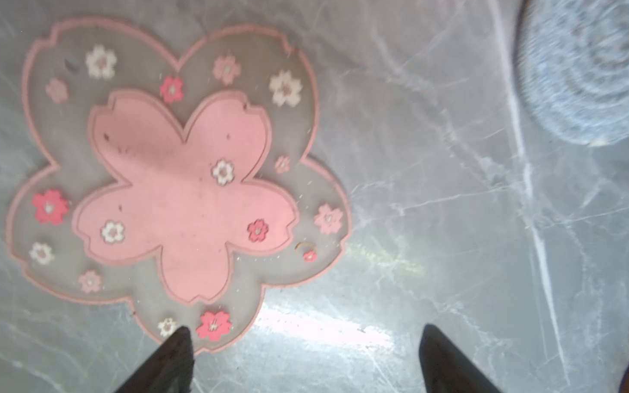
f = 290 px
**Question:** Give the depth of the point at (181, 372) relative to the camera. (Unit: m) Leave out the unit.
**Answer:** 0.087

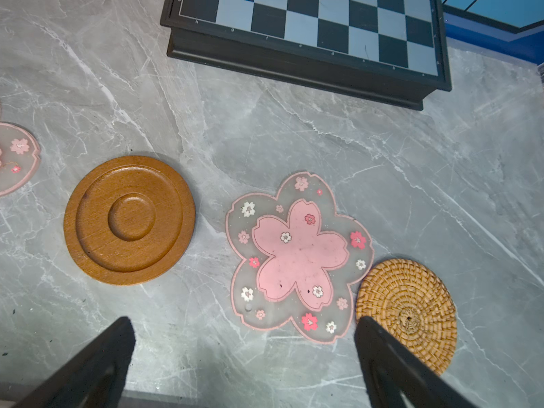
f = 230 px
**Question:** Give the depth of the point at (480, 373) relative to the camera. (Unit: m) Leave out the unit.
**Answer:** 0.263

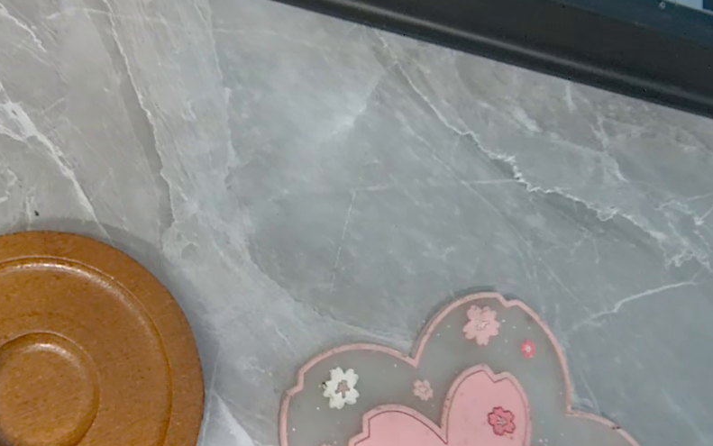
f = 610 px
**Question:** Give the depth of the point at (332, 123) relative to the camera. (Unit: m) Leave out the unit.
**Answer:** 0.261

